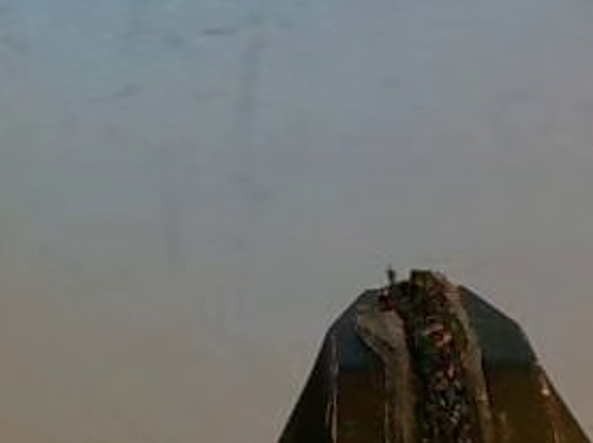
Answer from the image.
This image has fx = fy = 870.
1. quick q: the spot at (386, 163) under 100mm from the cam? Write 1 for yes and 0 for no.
0
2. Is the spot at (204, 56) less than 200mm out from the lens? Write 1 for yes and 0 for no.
0
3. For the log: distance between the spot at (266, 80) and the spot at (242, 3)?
~22mm
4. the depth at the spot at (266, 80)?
~247mm
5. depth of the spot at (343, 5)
~232mm
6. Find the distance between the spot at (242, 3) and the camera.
~242mm
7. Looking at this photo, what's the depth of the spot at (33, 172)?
~285mm
